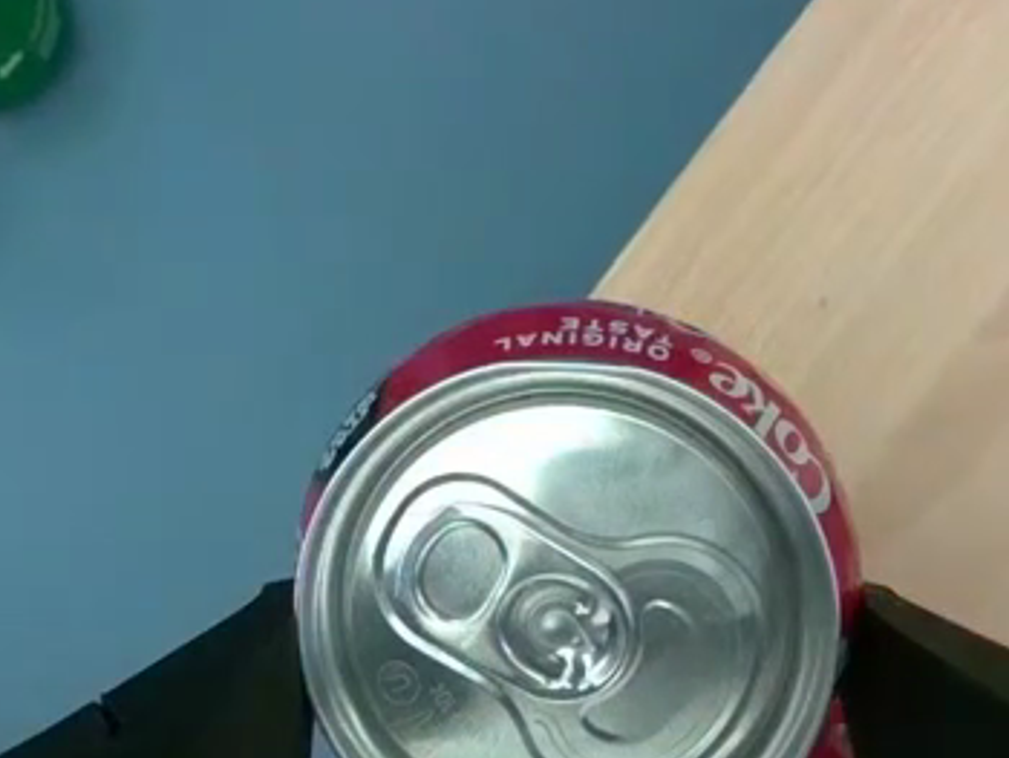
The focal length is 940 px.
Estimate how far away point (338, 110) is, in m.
0.349
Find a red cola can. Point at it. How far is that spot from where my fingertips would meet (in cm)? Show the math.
Where the fingertips would meet: pixel (580, 629), depth ≈ 11.0 cm
Red cola can: pixel (583, 569), depth ≈ 9.8 cm
Ahead = object depth − fingertip depth = 9.8 − 11.0 = -1.2 cm
Right of the fingertips ≈ -0.1 cm
Down from the fingertips ≈ -0.8 cm
Straight-line distance = √(ahead² + right² + down²) = √((-1.2)² + (-0.1)² + (-0.8)²) = 1.4 cm
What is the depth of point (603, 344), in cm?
9.9
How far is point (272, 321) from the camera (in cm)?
35.6
